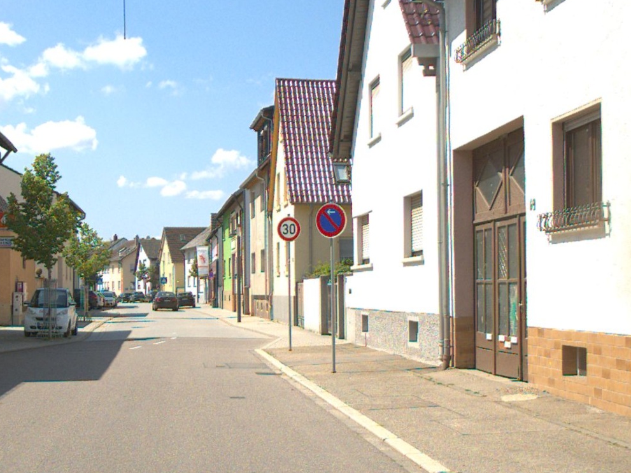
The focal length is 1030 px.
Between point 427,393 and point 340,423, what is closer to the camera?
point 340,423

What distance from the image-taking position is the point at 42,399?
47.0 ft

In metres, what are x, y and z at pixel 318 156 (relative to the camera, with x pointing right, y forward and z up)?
(0.09, 43.65, 3.18)

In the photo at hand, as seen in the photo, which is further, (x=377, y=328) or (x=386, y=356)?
(x=377, y=328)

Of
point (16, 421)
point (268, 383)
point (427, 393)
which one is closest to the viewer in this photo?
point (16, 421)

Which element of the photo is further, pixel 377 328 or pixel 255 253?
pixel 255 253

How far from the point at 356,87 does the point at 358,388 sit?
1208 cm

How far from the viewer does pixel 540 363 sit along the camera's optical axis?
561 inches

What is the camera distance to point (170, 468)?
8.69 m

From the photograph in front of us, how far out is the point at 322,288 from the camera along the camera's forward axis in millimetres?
33725

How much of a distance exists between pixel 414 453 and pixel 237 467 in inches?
72.9

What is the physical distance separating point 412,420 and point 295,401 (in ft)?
9.58

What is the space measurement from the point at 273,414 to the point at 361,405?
1.42 m

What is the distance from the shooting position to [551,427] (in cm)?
1107

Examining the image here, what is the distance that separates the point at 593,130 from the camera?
12909 mm

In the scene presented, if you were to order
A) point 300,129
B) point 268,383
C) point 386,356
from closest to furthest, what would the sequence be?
point 268,383
point 386,356
point 300,129

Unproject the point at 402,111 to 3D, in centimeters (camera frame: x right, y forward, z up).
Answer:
(183, 2222, 252)

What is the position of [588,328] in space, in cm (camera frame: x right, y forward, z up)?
(325, 1258, -105)

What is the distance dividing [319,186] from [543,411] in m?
30.5

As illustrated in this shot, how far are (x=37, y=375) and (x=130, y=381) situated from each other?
98.0 inches

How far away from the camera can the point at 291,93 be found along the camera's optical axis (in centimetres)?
4575

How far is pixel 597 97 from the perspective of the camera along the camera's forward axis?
12.4m

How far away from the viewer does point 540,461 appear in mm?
9139
